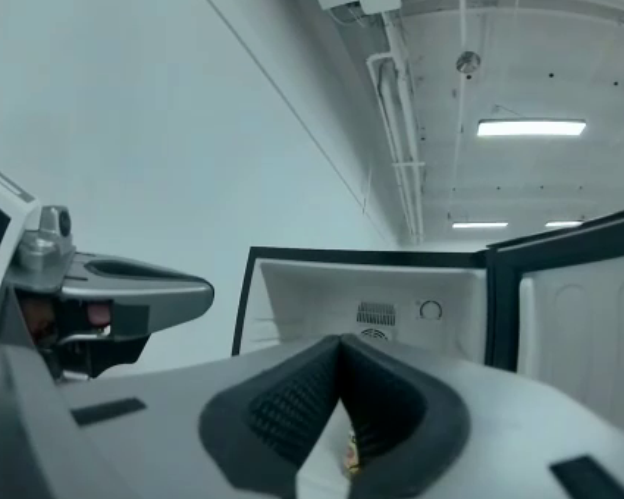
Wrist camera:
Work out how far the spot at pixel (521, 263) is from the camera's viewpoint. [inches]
around 6.4 in
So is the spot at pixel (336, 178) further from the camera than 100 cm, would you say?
yes
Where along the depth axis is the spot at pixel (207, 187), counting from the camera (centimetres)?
around 79.1 cm
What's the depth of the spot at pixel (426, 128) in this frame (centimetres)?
around 214.9 cm
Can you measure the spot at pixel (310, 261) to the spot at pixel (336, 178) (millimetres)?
around 1745 mm
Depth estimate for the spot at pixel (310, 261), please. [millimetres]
around 355 mm
